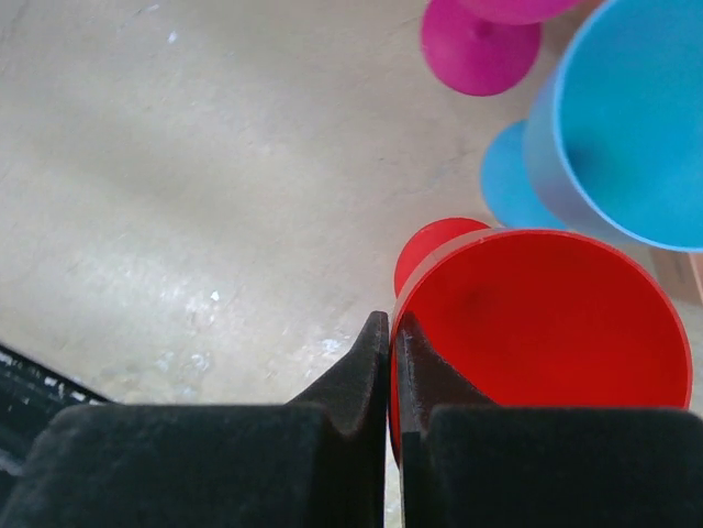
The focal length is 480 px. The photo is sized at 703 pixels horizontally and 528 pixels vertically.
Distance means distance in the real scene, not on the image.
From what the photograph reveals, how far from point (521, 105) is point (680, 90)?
12.4 cm

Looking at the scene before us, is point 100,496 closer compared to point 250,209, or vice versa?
point 100,496

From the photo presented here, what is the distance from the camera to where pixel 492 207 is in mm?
296

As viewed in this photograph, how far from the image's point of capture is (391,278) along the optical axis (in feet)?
1.009

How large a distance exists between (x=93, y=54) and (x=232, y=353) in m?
0.210

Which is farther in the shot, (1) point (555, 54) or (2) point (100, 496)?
(1) point (555, 54)

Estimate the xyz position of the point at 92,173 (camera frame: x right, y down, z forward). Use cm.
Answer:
(-16.6, -5.8, 32.4)

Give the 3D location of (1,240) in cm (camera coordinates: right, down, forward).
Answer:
(-22.9, -1.5, 33.4)

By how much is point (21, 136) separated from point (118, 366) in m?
0.161

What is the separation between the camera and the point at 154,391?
12.97 inches

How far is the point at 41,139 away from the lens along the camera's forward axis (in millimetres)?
327

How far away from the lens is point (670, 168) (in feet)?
0.624

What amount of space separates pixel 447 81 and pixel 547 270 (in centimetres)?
19.2

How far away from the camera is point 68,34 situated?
320mm

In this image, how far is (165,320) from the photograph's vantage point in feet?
1.068

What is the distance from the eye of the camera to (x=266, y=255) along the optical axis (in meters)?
0.315

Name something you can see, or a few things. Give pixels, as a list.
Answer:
- blue glass (692,121)
- red wine glass (544,319)

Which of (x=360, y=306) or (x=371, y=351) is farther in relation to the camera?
(x=360, y=306)
